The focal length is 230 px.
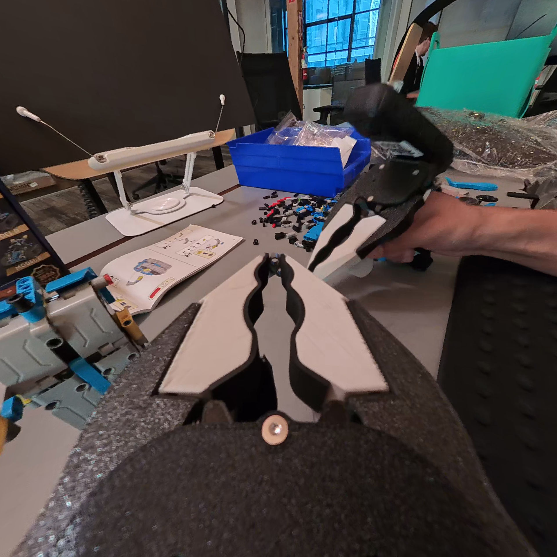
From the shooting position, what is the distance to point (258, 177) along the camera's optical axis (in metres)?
0.575

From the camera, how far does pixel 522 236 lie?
236 mm

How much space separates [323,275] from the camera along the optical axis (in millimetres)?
246

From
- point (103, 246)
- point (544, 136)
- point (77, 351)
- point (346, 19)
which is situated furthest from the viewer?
point (346, 19)

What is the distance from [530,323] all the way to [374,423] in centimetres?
25.5

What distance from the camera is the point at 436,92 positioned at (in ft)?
3.402

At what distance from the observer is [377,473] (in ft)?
0.148

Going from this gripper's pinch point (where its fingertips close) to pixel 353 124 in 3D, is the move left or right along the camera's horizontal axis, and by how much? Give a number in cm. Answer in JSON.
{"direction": "right", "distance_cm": 6.5}

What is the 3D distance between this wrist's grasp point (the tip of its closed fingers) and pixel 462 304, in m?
0.213

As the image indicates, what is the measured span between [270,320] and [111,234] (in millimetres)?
393

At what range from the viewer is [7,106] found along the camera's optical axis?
292 millimetres

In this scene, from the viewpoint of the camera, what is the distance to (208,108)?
0.440 meters

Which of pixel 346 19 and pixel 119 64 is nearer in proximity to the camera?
pixel 119 64

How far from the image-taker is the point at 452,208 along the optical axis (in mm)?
242

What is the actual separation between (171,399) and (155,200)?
1.972 ft

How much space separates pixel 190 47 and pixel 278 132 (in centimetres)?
23.6

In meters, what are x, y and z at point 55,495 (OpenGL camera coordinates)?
(-0.044, -0.043, -0.046)

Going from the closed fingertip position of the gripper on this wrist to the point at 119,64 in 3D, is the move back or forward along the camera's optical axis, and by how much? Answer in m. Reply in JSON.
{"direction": "forward", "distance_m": 0.199}

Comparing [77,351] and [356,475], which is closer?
[356,475]

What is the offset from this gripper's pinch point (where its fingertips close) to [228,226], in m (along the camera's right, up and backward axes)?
(-0.095, 0.085, -0.293)

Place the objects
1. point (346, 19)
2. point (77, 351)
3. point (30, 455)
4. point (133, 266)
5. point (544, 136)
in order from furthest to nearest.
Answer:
point (346, 19), point (544, 136), point (133, 266), point (30, 455), point (77, 351)

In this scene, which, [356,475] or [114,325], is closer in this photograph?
[356,475]

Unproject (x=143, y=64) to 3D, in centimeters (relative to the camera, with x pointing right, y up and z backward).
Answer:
(-21.4, 34.0, -37.1)

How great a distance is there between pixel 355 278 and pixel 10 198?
42.8cm

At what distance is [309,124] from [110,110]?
1.275 feet

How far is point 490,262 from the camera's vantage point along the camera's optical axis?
281mm

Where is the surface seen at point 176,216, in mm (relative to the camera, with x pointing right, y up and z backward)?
(-213, 130, -490)
